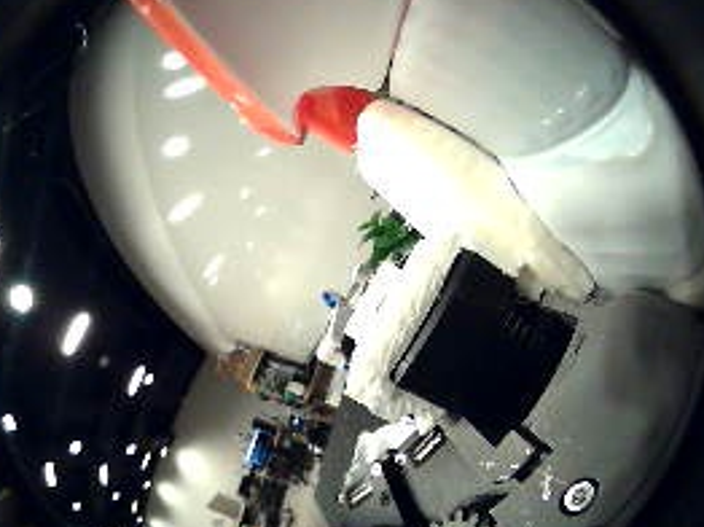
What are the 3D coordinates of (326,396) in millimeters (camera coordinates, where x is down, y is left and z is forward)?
(1013, 190, 1354)

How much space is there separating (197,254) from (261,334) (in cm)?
105.3

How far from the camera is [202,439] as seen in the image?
3.373 metres

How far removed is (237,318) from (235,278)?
74.1 centimetres

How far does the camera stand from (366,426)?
47.6cm

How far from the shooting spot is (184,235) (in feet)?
3.513

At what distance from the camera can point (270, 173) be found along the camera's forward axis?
67.3 centimetres

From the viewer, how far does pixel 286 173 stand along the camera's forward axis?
0.662m

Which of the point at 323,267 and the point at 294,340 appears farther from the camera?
the point at 294,340

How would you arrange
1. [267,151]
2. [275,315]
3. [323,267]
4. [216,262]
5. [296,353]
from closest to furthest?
[267,151]
[323,267]
[216,262]
[275,315]
[296,353]

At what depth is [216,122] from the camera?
0.562m

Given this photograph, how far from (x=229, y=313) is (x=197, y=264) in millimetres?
638

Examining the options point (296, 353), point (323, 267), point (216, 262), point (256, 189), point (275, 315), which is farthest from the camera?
point (296, 353)

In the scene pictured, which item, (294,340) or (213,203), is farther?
(294,340)

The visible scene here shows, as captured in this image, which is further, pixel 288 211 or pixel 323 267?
pixel 323 267

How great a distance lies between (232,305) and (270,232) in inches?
42.03

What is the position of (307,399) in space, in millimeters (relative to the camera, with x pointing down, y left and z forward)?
(1033, 335, 1332)

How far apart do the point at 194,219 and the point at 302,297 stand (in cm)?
77.2

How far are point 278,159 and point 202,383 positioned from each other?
6.990m

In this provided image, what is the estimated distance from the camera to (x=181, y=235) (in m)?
1.081

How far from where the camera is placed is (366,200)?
0.654m

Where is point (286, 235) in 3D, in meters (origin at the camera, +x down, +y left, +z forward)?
(-0.126, 0.286, 0.862)

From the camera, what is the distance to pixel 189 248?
45.66 inches
